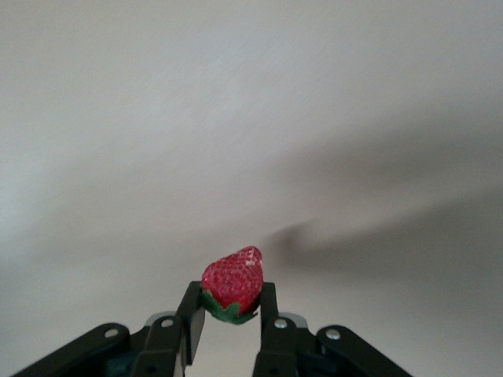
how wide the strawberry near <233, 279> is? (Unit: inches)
1.1 in

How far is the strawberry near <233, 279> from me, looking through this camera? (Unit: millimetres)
140 mm

